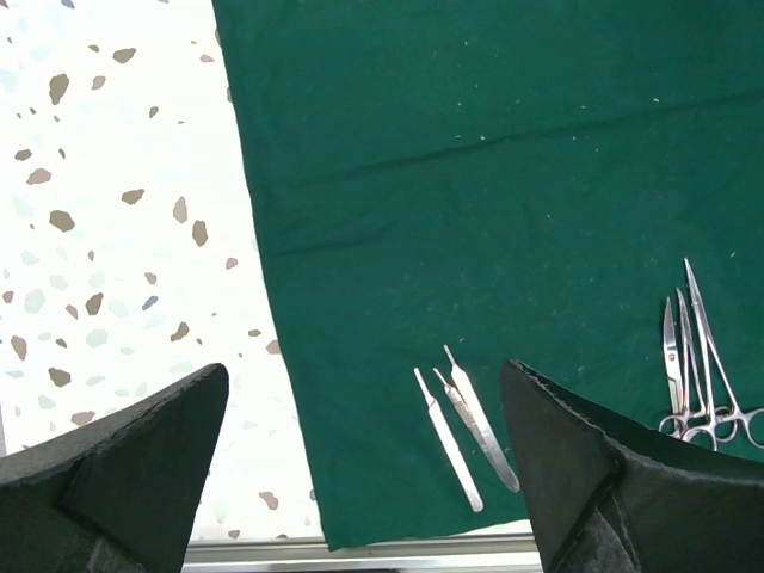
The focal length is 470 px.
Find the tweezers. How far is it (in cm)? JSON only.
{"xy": [460, 393], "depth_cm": 36.3}
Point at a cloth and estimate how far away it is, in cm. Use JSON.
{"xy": [490, 178], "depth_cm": 34.8}
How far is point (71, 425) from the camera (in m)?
0.381
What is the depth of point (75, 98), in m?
0.357
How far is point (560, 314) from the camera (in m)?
0.355
